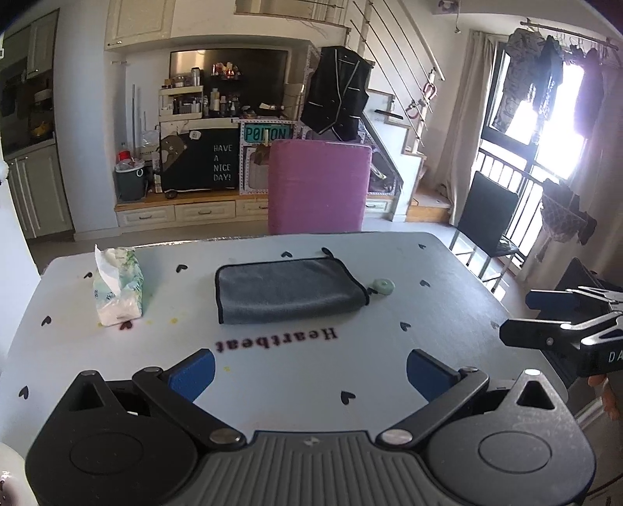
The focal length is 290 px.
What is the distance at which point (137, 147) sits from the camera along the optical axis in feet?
6.578

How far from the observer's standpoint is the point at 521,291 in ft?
7.045

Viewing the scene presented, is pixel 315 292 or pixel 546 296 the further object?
pixel 315 292

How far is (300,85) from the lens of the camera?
1778mm

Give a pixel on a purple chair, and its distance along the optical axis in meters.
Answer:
[317, 187], 2.045 meters

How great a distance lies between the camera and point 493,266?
86.68 inches

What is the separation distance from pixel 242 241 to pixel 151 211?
171.5cm

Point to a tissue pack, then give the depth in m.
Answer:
(116,287), 0.460 m

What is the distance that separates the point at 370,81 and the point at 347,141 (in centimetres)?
54.0

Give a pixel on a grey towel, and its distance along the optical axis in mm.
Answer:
[290,290], 611 mm

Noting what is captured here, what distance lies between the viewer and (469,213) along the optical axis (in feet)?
5.793

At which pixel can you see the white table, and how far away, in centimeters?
(448, 350), 54.2 centimeters

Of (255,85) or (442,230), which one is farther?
(442,230)

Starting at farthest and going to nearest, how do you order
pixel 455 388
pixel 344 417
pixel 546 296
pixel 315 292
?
pixel 315 292 → pixel 344 417 → pixel 546 296 → pixel 455 388

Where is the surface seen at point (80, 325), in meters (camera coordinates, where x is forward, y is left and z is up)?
(0.453, 0.470, -0.085)

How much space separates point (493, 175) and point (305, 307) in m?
2.964

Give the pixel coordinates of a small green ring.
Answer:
(382, 287)

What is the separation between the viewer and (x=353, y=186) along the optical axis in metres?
2.141

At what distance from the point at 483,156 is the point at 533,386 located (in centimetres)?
332.5

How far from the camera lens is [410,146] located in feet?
7.560

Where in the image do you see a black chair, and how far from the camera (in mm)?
[486,217], 1647 mm

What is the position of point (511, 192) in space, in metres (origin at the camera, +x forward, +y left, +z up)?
(1.431, -1.263, 0.571)

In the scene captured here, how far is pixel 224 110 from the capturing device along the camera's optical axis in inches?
70.79
